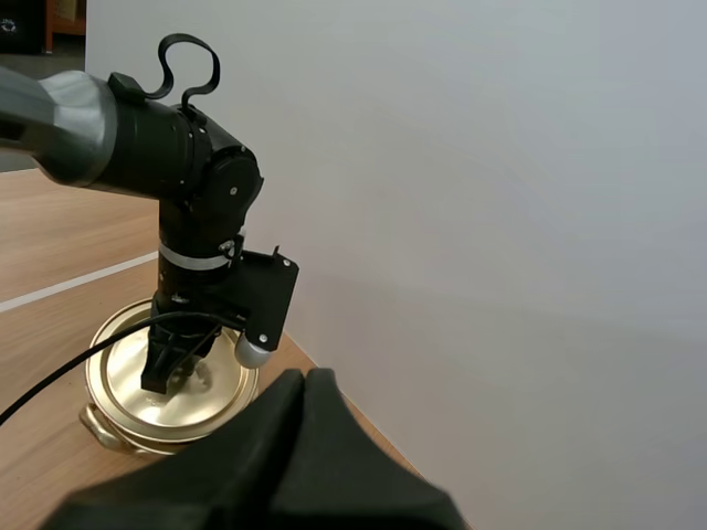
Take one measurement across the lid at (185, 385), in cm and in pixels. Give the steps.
Physical span ≈ 16.8 cm
Endpoints: (87, 385), (256, 385)
Span in pixels = 256 - 87 = 169 px
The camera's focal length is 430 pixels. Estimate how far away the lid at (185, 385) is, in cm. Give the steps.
Depth = focal length * physical span / span in pixels = 430 * 16.8 / 169 = 42.7 cm
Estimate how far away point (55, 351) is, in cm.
48.4
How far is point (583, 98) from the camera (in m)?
0.34
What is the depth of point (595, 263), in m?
0.37
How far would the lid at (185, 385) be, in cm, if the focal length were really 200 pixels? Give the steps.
Depth = focal length * physical span / span in pixels = 200 * 16.8 / 169 = 19.9 cm
